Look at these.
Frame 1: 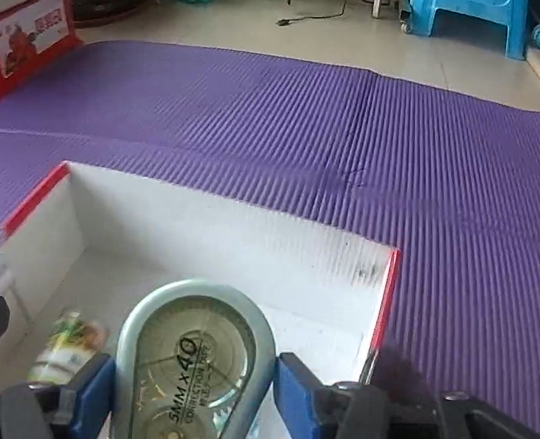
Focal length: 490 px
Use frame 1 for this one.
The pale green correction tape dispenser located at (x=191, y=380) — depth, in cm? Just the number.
13
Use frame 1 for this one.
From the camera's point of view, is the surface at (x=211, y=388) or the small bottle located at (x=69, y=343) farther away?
small bottle located at (x=69, y=343)
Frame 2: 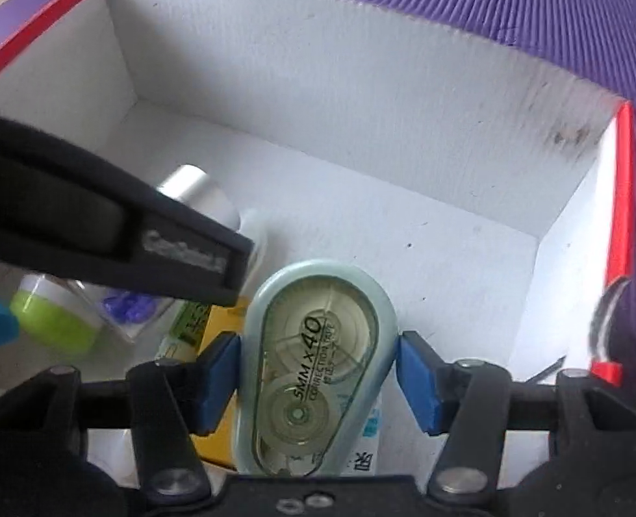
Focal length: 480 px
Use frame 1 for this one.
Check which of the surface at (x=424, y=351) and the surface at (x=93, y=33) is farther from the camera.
surface at (x=93, y=33)
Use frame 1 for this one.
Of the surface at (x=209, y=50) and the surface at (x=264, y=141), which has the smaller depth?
surface at (x=264, y=141)
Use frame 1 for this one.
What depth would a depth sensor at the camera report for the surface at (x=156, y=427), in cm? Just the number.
12
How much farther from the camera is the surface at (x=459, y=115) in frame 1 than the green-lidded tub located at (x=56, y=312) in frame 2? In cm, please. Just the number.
62
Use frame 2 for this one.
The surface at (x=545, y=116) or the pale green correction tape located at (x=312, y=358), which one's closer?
pale green correction tape located at (x=312, y=358)
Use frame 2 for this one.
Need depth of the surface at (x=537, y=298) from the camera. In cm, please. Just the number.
21
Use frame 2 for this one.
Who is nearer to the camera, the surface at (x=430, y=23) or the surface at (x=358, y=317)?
surface at (x=358, y=317)
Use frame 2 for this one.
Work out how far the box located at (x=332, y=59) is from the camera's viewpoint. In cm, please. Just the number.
21
